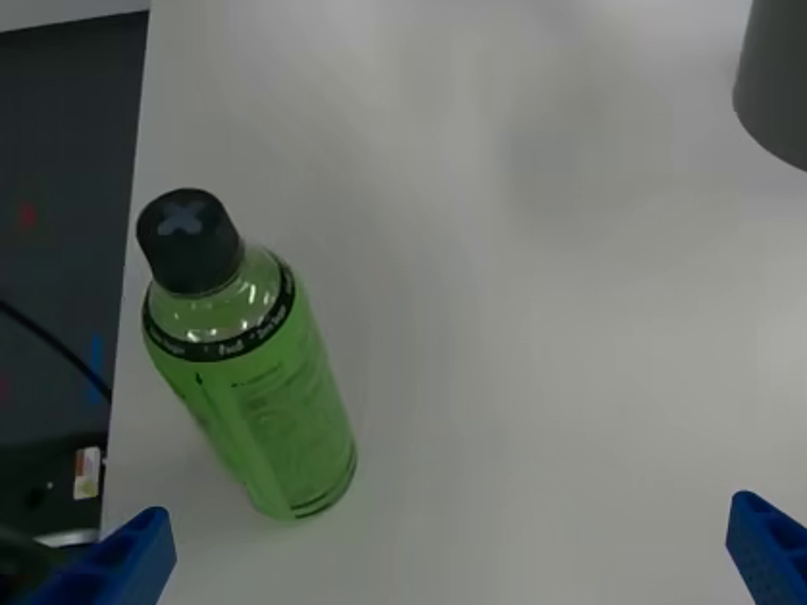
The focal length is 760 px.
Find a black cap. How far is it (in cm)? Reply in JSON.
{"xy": [187, 243], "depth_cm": 24.2}
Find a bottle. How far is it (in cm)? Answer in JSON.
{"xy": [239, 338], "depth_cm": 26.9}
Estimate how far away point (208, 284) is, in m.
0.254
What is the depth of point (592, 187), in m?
0.532
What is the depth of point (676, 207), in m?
0.519
